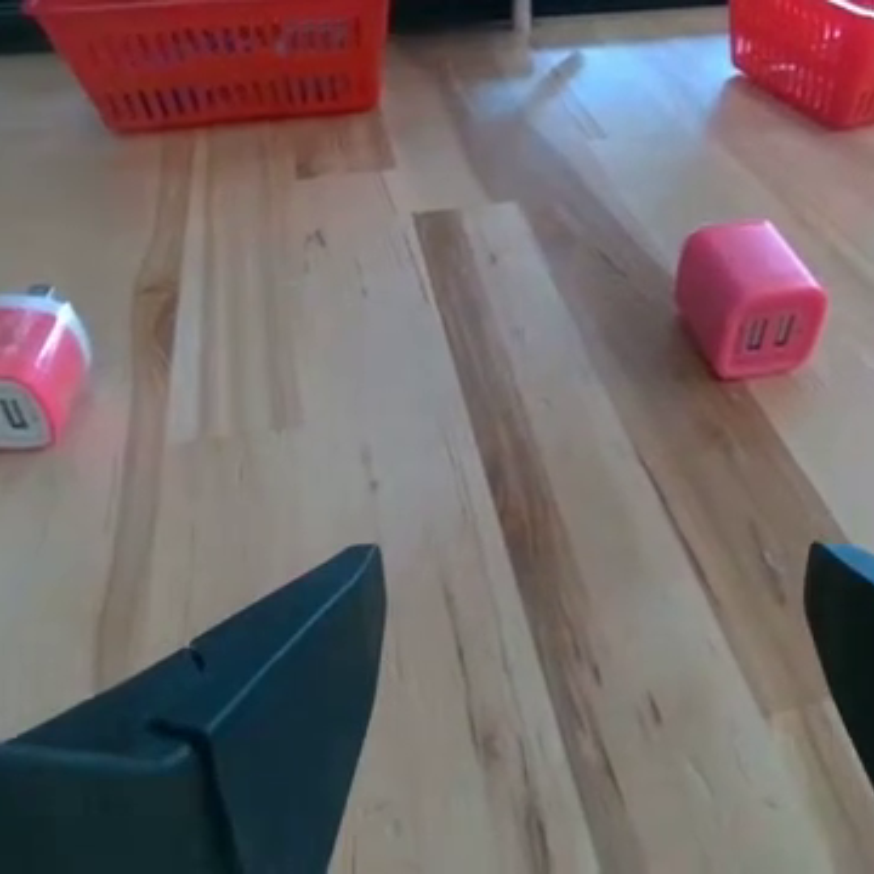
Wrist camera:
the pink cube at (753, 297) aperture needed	2 inches
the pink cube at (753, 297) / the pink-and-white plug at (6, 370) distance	8 inches
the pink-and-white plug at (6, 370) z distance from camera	8 inches
